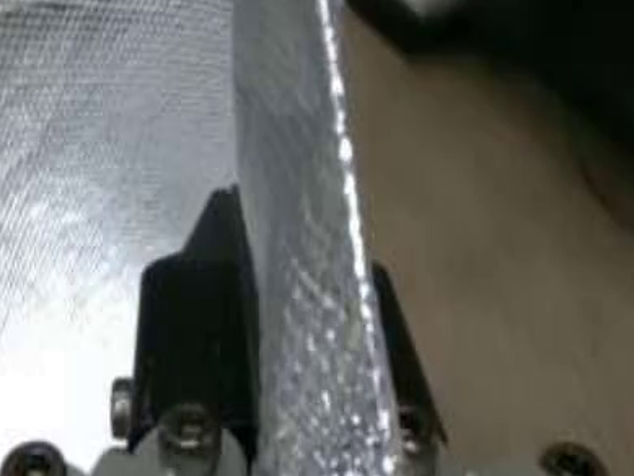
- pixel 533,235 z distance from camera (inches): 32
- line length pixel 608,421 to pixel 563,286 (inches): 5
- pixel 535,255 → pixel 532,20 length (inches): 9
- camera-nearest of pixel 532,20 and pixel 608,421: pixel 608,421
